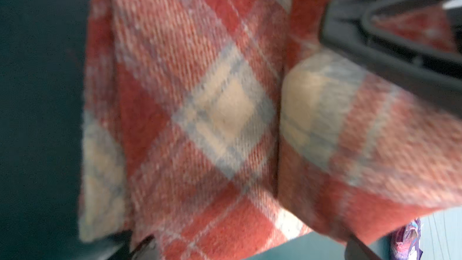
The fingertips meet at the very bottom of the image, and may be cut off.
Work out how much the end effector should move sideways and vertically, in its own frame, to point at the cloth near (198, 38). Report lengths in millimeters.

Move 23 mm to the left and 86 mm up.

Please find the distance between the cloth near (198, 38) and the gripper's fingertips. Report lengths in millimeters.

The cloth near (198, 38) is 97 mm away.

